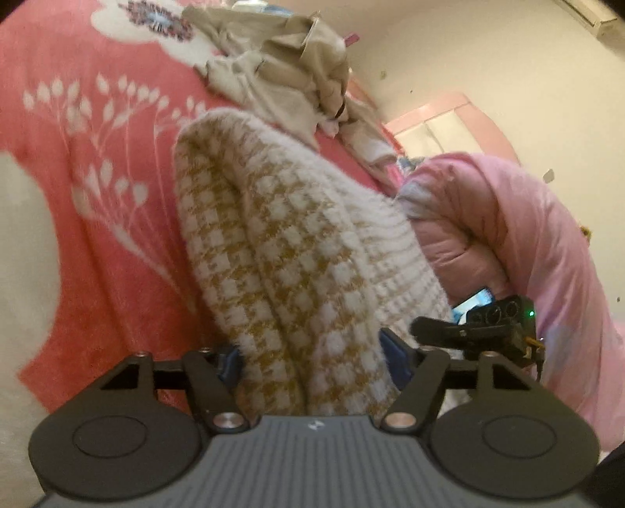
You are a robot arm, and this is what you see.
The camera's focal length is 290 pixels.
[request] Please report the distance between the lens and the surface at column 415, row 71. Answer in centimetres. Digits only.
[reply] 136.3
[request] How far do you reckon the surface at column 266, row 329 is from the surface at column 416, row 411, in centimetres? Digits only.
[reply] 7.9
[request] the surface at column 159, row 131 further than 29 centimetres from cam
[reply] no
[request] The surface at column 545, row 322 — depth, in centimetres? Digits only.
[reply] 32.1
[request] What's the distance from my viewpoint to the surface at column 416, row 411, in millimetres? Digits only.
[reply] 61
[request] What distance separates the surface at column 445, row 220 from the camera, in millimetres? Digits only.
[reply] 437
